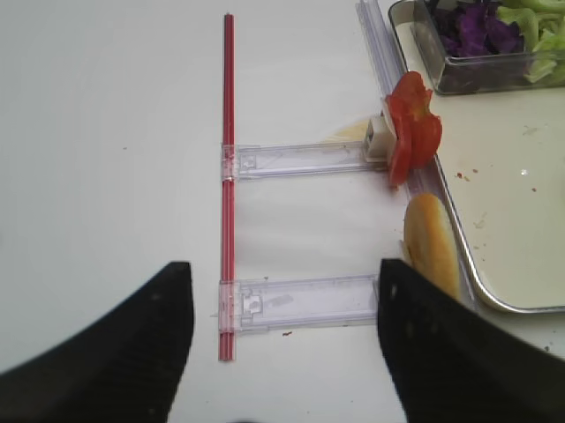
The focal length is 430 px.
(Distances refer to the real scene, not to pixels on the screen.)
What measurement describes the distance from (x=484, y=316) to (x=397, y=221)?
0.315 ft

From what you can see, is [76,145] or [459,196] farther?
[76,145]

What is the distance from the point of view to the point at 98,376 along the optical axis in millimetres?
64

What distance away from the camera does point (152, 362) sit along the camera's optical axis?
88mm

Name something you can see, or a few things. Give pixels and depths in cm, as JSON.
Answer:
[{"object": "tomato slices", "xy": [413, 130], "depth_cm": 36.3}]

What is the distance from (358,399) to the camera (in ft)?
0.967

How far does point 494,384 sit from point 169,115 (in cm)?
42.0

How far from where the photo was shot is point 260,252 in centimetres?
35.5

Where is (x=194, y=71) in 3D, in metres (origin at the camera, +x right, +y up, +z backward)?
(-0.097, 0.131, -0.475)

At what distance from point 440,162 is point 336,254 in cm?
13.6

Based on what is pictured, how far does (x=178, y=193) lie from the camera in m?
0.388

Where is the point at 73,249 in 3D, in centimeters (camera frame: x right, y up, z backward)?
(-17.4, -4.9, -36.1)

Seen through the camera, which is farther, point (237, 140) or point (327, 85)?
point (327, 85)

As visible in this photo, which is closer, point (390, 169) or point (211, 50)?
point (390, 169)

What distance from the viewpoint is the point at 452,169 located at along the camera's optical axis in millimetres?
395

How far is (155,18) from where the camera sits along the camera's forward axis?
1.732 ft

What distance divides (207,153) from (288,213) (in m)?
0.102

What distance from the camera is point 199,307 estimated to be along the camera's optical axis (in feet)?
1.086
